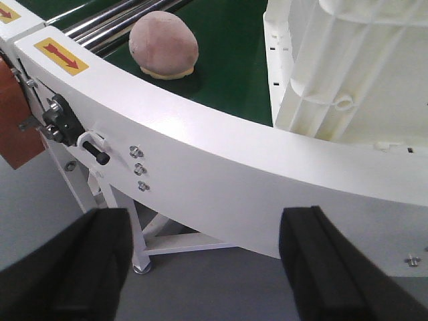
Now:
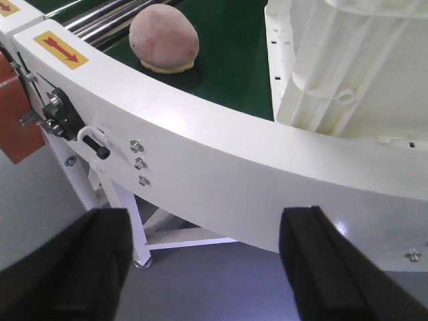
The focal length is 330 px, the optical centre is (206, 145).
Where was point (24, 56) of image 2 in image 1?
[24, 62]
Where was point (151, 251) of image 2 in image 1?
[150, 257]
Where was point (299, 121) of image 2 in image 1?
[298, 126]
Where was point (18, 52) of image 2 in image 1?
[18, 58]
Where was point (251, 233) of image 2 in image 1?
[250, 239]
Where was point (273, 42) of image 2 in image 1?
[271, 48]
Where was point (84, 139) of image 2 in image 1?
[84, 145]
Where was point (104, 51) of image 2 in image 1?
[104, 57]
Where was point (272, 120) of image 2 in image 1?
[271, 125]
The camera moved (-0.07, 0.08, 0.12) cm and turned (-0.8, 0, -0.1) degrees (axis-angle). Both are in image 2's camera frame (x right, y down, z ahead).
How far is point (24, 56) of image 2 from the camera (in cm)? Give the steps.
Match in image 1: (24, 62)
Lens distortion: small
With the camera's turn undone = (24, 62) rotated by (0.8, 0, 0.1) degrees = (23, 57)
Parallax in x = 23 - 24 = -1 px, too small to triangulate
Depth by eye ≈ 44.7 cm
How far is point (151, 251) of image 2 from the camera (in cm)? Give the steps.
Match in image 1: (150, 257)
Lens distortion: small
With the camera's turn undone = (150, 257) rotated by (0.8, 0, 0.1) degrees = (150, 252)
Parallax in x = 150 - 151 = -1 px, too small to triangulate
Depth by eye ≈ 109.4 cm
